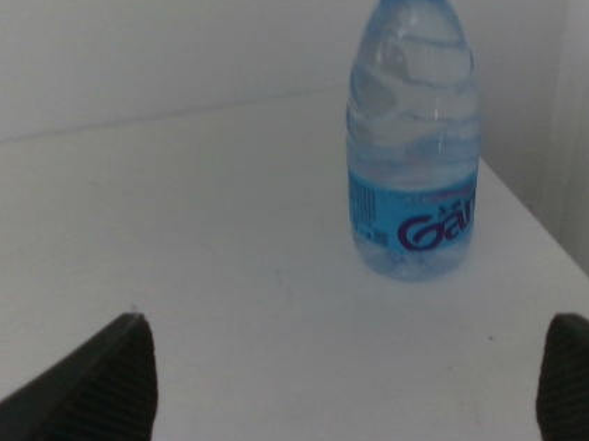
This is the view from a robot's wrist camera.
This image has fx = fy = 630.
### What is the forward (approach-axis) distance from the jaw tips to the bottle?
17.2 centimetres

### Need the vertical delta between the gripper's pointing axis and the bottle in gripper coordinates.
up by 0.8 centimetres

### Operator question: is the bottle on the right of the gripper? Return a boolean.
true

